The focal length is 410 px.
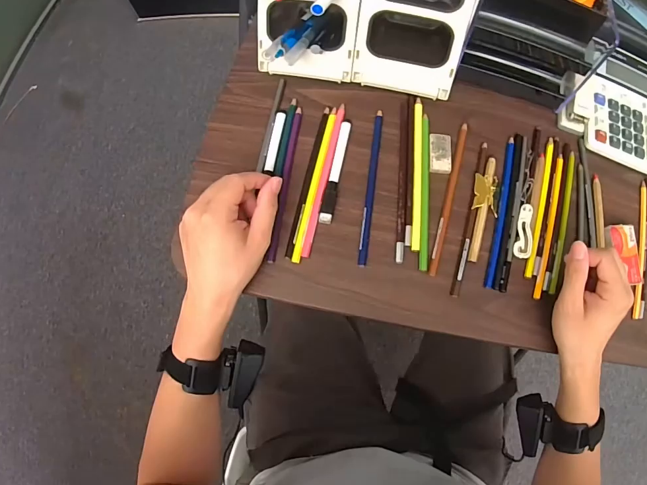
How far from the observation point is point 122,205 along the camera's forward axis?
1205mm

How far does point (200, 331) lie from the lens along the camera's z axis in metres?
0.356

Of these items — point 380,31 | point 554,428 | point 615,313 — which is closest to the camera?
point 615,313

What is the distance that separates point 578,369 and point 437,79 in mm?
321

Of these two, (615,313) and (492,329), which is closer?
(615,313)

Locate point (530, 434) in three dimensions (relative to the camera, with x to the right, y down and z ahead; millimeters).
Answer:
(214, 199, 348)

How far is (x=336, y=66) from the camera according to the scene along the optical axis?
40.2cm

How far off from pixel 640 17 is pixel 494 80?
3.526 feet

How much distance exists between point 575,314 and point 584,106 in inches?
9.64

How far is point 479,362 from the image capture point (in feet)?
1.825

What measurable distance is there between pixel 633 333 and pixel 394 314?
282mm

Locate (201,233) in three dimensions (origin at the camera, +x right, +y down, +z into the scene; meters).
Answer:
(-0.103, -0.009, 0.332)

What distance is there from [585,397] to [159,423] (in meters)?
0.422

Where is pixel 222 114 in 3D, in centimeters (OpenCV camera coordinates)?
(-11.6, -14.6, 43.6)

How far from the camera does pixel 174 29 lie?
4.415 feet

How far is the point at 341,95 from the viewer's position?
421 mm

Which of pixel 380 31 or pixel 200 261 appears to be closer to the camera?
pixel 200 261

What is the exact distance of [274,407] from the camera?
1.715 feet

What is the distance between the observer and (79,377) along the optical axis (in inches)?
42.49

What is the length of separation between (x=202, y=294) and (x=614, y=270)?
366mm

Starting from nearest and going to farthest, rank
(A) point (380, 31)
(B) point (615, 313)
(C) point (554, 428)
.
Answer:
(B) point (615, 313) → (C) point (554, 428) → (A) point (380, 31)

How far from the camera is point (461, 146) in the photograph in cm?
39.8
